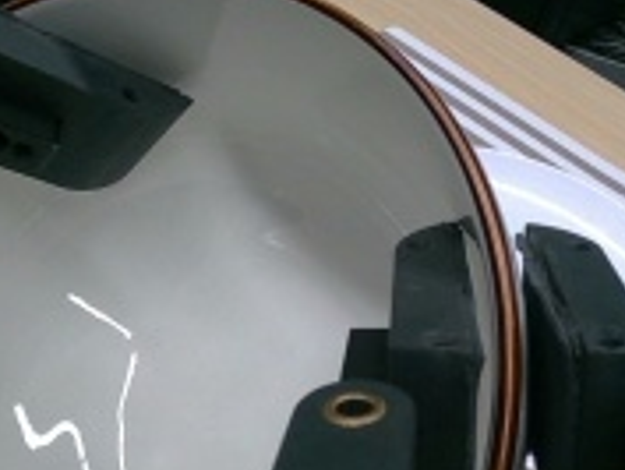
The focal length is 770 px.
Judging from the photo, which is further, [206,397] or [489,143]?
[489,143]

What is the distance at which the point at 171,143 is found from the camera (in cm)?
13.1

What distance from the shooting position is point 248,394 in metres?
0.138

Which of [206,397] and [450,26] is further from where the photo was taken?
[450,26]

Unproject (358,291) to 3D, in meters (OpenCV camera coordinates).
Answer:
(0.008, 0.009, 0.128)

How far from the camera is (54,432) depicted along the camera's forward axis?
0.474 ft

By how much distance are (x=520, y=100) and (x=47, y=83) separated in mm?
449

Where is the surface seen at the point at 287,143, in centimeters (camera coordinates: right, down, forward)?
(-0.3, -1.4, 12.0)

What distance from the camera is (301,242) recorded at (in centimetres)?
13.2

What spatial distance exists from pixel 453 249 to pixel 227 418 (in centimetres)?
6.8

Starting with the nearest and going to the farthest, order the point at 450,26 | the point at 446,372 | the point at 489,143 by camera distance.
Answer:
1. the point at 446,372
2. the point at 489,143
3. the point at 450,26

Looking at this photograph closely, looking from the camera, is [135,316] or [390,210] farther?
[135,316]

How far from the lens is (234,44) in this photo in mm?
104

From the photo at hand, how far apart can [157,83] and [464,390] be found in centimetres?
6.8

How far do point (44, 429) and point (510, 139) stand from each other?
37.9 cm

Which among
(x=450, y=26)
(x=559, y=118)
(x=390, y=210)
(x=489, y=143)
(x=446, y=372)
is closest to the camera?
(x=446, y=372)

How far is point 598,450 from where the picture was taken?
6.6cm

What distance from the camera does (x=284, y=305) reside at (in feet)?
0.449

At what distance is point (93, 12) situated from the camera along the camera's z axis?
0.105 m

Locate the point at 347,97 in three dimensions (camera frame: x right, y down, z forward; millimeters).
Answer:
(5, -18, 101)

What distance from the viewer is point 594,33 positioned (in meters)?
2.044

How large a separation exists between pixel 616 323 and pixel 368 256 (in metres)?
0.058
